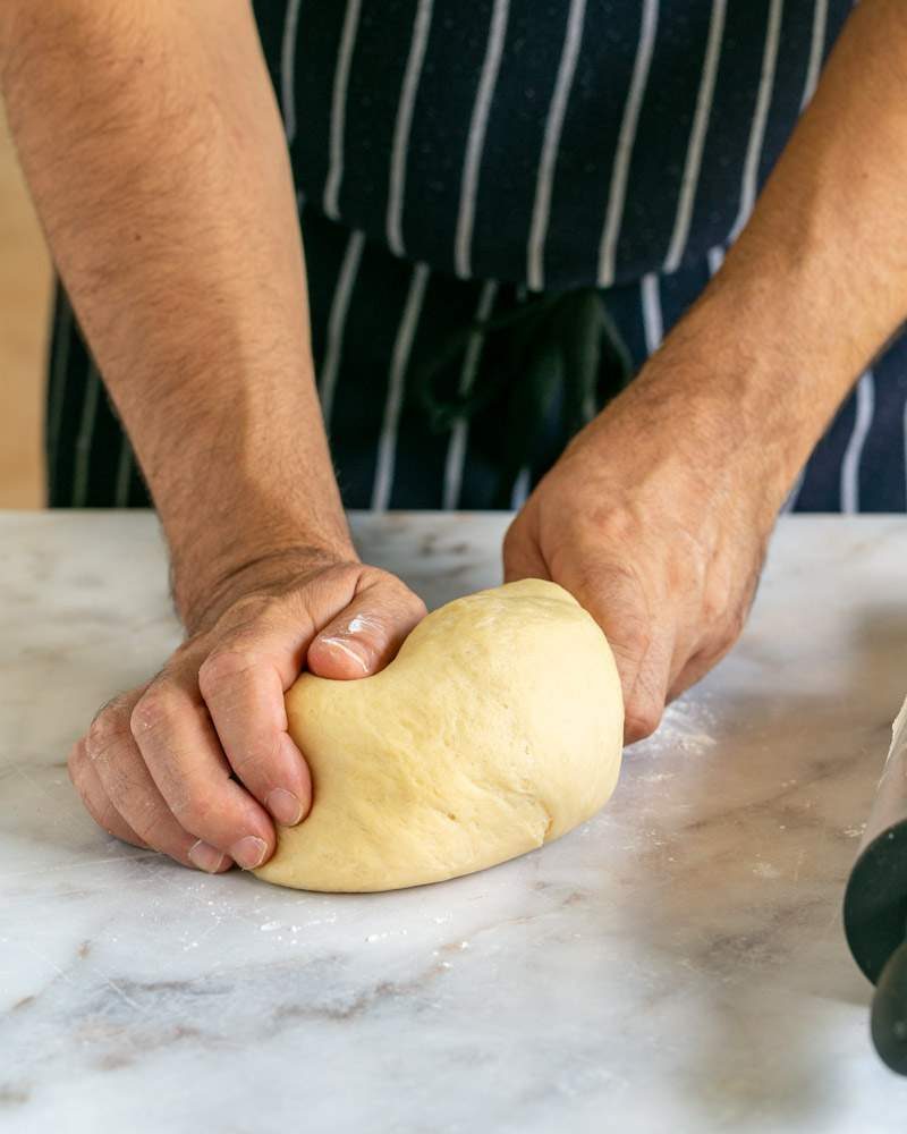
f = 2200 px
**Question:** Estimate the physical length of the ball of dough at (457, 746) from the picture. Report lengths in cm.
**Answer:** ~16.5 centimeters

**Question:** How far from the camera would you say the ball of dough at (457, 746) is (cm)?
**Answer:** ~86.6 centimeters

